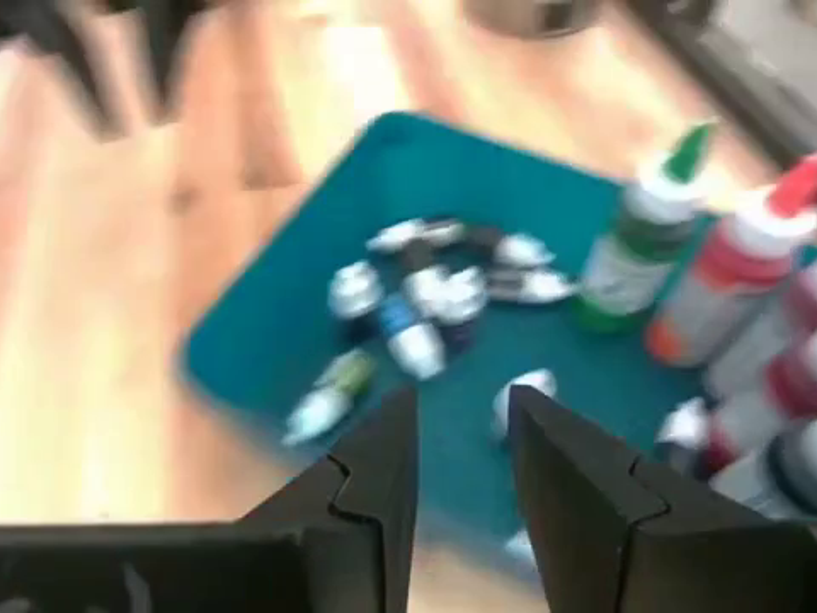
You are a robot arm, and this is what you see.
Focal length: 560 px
Which way, left or right, would the bottle at x=742, y=264 travel in the picture if someone kicked it straight at the white cap at x=414, y=346?
=> Left.
If a plate must go to the left of both the white cap at x=414, y=346 and the bottle at x=742, y=264 in the image, which one must it go beside, the bottle at x=742, y=264 or the white cap at x=414, y=346?
=> The white cap.
